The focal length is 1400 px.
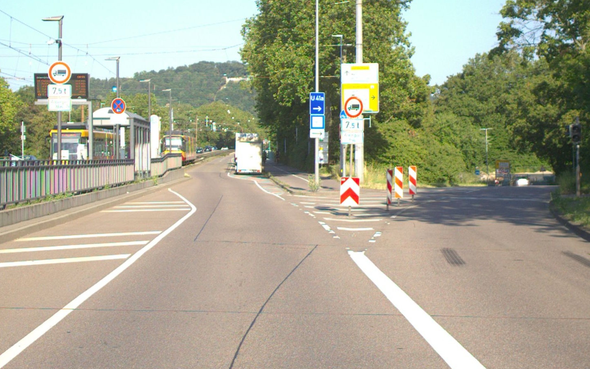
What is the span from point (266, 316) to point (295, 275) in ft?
17.2

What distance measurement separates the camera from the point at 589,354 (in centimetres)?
1151

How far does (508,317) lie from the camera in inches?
559

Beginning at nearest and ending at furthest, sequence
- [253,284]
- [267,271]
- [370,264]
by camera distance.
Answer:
1. [253,284]
2. [267,271]
3. [370,264]

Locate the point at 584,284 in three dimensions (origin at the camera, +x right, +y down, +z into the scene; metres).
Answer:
(3.78, 1.29, 18.43)

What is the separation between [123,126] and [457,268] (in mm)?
31663

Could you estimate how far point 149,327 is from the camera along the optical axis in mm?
12706

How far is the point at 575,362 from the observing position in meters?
11.1

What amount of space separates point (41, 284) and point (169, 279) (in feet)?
6.25

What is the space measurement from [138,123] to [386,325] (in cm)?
3844

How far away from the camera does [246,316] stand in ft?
44.9

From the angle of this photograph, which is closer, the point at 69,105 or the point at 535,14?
the point at 69,105

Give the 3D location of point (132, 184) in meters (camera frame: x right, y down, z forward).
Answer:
(-5.85, 0.01, 50.47)

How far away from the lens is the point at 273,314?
13990 mm

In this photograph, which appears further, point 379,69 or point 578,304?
point 379,69

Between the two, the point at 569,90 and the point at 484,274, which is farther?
the point at 569,90

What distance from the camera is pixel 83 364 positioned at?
1042 centimetres

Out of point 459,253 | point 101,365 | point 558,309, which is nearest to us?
point 101,365

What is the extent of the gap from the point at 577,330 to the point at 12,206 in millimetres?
15696

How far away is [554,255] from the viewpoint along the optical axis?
23844 millimetres

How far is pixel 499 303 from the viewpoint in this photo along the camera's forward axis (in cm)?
1570

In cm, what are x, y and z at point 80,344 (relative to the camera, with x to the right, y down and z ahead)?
(-176, 130, 1148)

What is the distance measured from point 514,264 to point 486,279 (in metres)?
2.73
